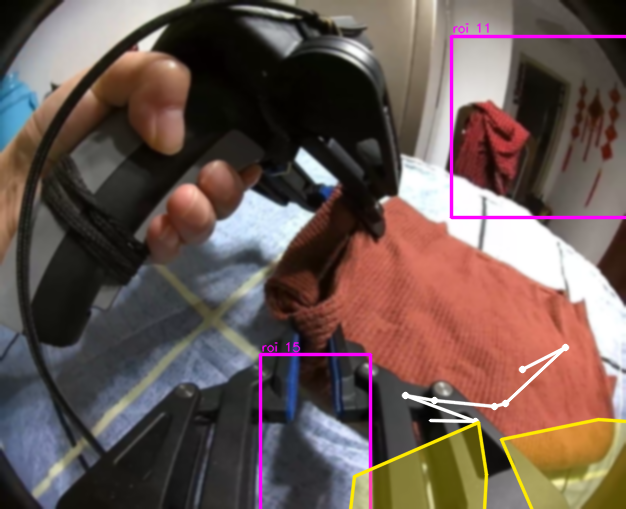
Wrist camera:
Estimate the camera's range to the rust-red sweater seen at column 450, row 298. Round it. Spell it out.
six inches
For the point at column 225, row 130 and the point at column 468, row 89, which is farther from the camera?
the point at column 468, row 89
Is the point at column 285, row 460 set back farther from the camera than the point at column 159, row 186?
yes
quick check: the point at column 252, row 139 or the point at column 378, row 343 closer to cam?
the point at column 252, row 139
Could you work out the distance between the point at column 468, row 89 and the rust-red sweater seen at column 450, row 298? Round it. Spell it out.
sixty-eight inches
